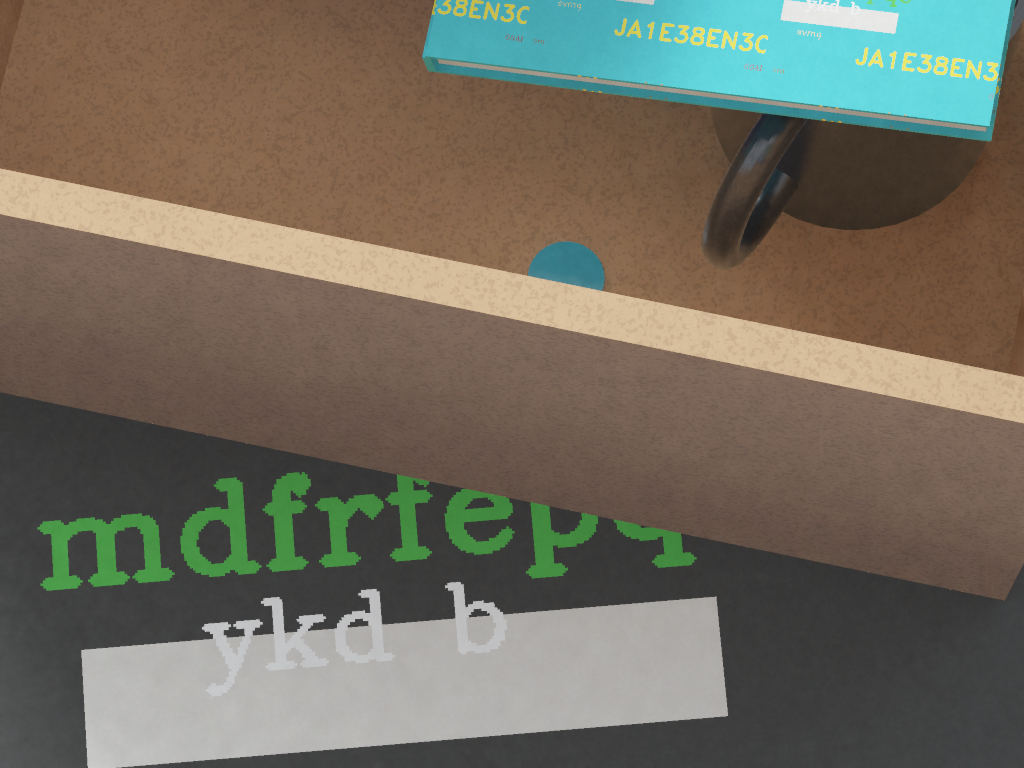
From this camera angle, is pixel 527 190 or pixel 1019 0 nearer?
pixel 1019 0

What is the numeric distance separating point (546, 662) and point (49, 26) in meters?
0.220

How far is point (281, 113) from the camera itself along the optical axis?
3.501 feet

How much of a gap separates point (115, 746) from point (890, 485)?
22.0 cm

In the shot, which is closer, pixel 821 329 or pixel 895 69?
pixel 895 69

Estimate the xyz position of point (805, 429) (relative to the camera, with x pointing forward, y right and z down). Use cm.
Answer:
(91.4, 6.8, 1.0)

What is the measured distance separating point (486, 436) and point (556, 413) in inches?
1.59

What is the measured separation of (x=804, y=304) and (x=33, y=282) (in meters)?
0.223

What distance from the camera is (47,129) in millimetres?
1067

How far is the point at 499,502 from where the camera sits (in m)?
1.041

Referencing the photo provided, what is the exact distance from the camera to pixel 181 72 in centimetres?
107.1

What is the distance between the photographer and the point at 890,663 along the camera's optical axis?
3.376 feet

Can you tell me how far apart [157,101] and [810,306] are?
0.603 ft

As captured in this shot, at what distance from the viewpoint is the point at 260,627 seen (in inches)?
40.68

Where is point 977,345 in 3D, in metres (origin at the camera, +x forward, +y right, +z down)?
(1.048, 0.123, -0.010)

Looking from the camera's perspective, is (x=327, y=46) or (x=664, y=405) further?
(x=327, y=46)

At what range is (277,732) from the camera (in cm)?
102.6

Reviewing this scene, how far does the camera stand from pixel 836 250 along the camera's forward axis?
41.55 inches

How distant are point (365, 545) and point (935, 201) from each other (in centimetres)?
17.7

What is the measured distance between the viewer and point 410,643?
3.385ft

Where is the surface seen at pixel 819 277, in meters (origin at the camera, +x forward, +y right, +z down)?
(1.053, 0.082, -0.028)
